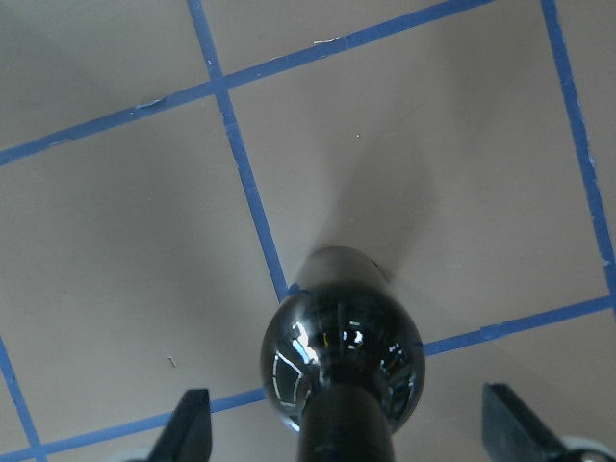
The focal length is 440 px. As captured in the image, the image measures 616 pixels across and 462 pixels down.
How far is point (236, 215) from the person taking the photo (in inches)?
13.44

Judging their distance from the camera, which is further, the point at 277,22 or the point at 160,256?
the point at 160,256

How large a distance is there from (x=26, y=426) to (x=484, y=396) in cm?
39.6

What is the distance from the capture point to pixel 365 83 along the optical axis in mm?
325

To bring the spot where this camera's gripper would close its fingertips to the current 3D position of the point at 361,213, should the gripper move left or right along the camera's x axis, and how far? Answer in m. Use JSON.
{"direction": "right", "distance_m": 0.025}

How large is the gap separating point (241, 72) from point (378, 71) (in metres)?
0.101

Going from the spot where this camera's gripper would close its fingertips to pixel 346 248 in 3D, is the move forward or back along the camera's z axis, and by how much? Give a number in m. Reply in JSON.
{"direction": "forward", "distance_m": 0.176}

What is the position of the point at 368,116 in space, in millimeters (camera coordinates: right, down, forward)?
(40, -82, 328)

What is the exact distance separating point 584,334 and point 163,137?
1.159 feet

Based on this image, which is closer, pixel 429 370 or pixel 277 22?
pixel 277 22

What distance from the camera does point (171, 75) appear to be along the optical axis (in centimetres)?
33.3

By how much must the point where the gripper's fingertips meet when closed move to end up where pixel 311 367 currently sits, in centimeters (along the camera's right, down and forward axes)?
(-1.2, -0.6, 1.2)

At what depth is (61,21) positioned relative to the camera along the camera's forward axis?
0.333 m

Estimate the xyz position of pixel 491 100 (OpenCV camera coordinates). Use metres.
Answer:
(0.128, -0.092, 0.321)

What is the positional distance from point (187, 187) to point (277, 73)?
4.30 inches

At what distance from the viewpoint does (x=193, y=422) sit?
12.1cm

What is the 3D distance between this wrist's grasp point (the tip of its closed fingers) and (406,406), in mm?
37

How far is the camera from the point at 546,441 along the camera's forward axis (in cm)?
10.7

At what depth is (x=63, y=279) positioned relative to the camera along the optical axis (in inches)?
13.98

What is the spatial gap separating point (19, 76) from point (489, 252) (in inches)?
15.05

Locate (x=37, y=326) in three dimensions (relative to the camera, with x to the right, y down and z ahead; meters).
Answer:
(-0.225, 0.080, 0.361)

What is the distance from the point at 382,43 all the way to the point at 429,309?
0.200 metres

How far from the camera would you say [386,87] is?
32.5cm

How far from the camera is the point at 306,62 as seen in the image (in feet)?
1.069
